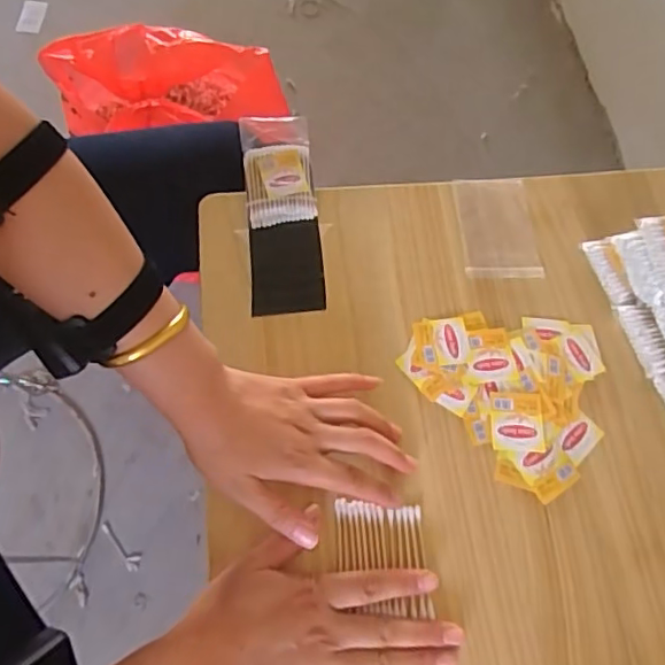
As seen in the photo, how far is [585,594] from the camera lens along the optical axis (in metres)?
0.508

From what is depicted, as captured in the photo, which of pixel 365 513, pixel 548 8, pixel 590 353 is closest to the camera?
pixel 365 513

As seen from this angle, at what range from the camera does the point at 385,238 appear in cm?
58.2

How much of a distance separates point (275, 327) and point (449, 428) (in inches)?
6.26

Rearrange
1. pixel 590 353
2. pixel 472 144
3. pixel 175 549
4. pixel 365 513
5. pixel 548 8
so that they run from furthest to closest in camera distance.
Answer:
pixel 548 8, pixel 472 144, pixel 175 549, pixel 590 353, pixel 365 513

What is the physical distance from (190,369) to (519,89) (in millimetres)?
1169

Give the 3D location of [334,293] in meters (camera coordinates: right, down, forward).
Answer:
(0.001, -0.037, 0.561)

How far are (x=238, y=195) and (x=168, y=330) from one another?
20.9 centimetres

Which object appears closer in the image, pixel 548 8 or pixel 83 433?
pixel 83 433

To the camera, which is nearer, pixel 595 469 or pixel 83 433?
pixel 595 469

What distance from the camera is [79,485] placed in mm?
967

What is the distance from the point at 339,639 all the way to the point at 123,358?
0.228 metres

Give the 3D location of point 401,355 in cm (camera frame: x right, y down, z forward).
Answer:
(5.6, 1.5, 54.7)

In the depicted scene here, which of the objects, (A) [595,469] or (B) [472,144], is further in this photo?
(B) [472,144]

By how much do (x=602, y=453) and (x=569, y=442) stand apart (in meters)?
0.027

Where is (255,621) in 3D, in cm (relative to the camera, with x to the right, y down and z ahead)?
(-5.0, 17.5, 43.8)

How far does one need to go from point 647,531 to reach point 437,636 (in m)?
0.180

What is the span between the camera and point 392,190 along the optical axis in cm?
59.7

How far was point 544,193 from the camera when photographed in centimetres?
61.2

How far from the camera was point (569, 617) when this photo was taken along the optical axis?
50.2cm

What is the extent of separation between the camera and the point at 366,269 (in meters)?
0.571

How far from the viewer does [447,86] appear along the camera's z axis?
1303 mm

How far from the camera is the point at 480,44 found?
4.436 feet
